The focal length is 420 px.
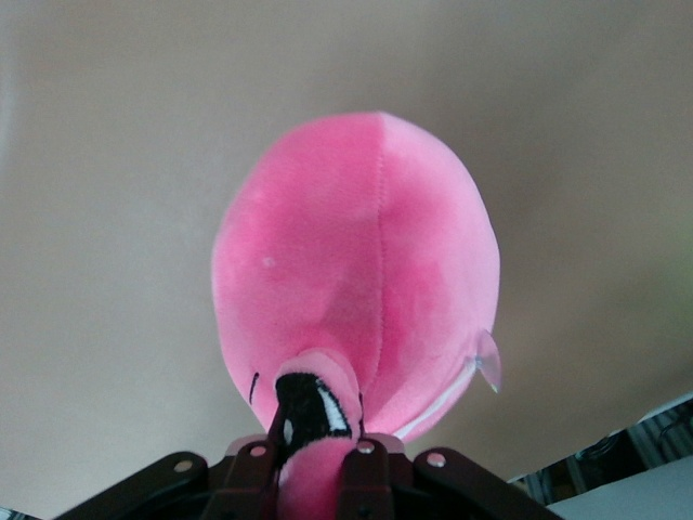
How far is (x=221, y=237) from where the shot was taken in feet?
0.650

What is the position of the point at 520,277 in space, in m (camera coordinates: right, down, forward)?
(0.242, 0.023, 0.590)

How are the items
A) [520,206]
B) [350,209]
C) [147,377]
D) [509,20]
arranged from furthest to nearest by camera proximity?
[147,377], [520,206], [509,20], [350,209]

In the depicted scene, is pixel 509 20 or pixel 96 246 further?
pixel 96 246

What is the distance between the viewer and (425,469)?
10.7cm

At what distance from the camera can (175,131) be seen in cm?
50.9

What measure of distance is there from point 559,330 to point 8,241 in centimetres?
85.1

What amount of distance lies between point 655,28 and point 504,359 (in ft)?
1.572

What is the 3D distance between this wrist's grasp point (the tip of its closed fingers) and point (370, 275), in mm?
60

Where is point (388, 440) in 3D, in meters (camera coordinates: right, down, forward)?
(0.012, 0.056, 0.130)

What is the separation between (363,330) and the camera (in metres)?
0.182

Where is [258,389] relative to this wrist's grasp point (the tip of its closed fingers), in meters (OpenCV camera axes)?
(-0.027, -0.007, 0.010)

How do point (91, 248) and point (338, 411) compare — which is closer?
point (338, 411)

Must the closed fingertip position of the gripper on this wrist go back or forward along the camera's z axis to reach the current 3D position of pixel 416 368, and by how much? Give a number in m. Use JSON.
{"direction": "forward", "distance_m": 0.030}

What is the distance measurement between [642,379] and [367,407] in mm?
705

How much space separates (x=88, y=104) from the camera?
499 millimetres

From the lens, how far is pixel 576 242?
552mm

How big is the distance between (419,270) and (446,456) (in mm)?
87

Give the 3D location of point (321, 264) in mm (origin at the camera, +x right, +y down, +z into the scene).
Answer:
(-12, 1, 184)

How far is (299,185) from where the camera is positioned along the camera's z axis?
0.586ft

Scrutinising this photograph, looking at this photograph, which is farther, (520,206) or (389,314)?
(520,206)

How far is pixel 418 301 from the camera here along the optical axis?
0.611 feet

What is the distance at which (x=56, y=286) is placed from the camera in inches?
26.51

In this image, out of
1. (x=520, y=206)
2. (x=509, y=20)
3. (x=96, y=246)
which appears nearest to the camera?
(x=509, y=20)

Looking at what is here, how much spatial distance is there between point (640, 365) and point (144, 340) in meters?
0.834

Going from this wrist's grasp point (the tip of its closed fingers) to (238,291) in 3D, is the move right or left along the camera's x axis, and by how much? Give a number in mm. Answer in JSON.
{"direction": "left", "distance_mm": 38}

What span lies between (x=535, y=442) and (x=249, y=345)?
0.811 m
